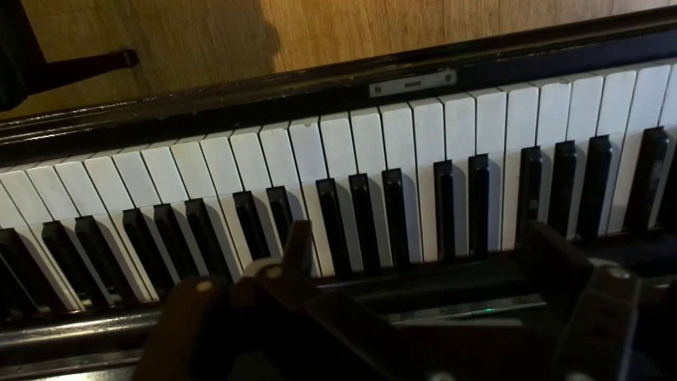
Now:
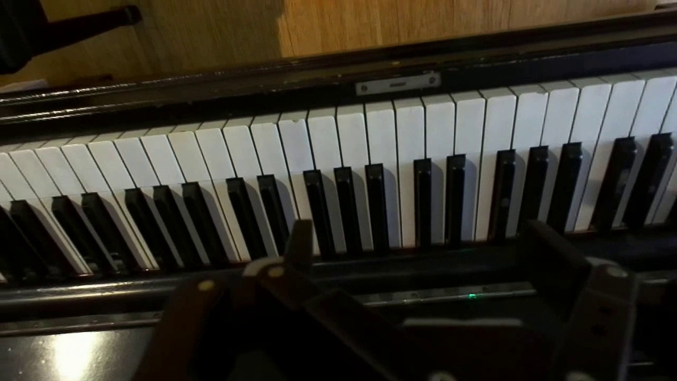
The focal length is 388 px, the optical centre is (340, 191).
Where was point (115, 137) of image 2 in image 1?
[113, 153]
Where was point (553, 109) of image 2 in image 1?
[577, 100]
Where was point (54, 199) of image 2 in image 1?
[45, 225]
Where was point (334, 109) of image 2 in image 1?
[347, 112]
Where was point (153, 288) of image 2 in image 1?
[151, 321]
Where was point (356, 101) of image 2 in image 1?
[368, 105]
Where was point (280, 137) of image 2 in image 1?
[290, 144]
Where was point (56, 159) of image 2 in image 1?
[49, 179]
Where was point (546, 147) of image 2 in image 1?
[572, 142]
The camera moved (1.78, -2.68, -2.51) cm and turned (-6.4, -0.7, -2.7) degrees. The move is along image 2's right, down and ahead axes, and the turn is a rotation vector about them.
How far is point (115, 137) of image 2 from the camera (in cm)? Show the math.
Match in image 1: (113, 153)
Lens distortion: small
Corrected for the turn = (113, 153) rotated by (6.4, 0.7, 2.7) degrees = (118, 98)
Parallax in y = 98 - 137 = -39 px
Pixels from centre = 98 - 191 = -93 px
Depth = (focal length * move down - pixels from centre * move ahead) / parallax = (388 * (-2.68) - (-93) * (-2.51)) / (-39) = (-1039.84 - 233.43) / (-39) = -1273.27 / (-39) = 32.6 cm
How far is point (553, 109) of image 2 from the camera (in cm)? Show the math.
Match in image 1: (577, 100)
Lens distortion: small
Corrected for the turn = (577, 100) rotated by (6.4, 0.7, 2.7) degrees = (597, 64)
Parallax in y = 64 - 109 = -45 px
Pixels from centre = 64 - 191 = -127 px
Depth = (focal length * move down - pixels from centre * move ahead) / parallax = (388 * (-2.68) - (-127) * (-2.51)) / (-45) = (-1039.84 - 318.77) / (-45) = -1358.61 / (-45) = 30.2 cm
